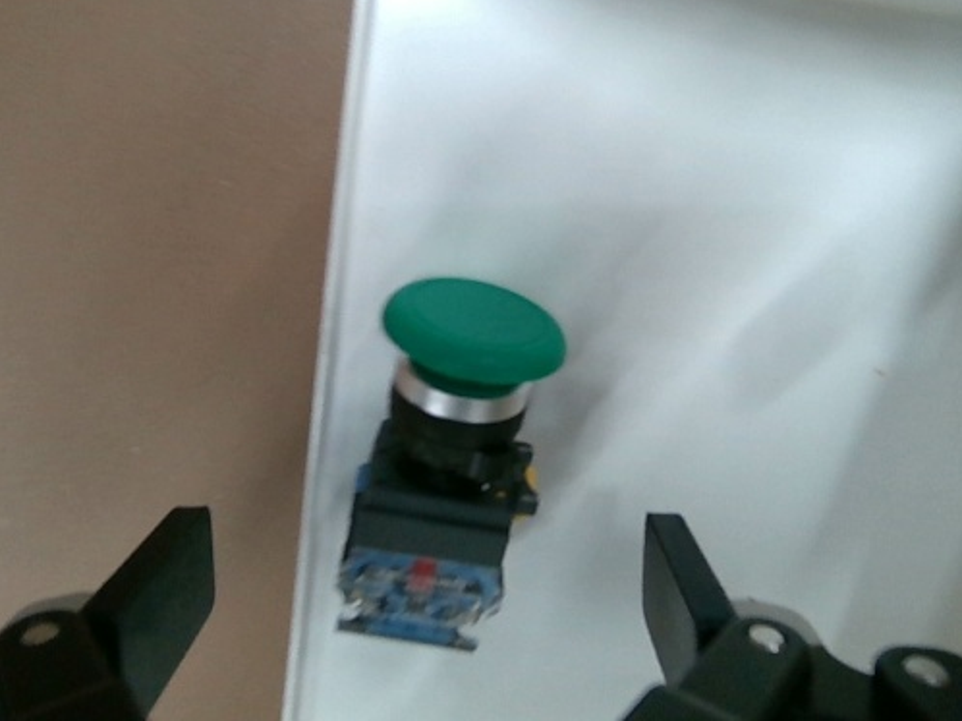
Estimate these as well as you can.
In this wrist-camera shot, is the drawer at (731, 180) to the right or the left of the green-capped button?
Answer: right
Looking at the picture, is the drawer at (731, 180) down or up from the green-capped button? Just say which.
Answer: up
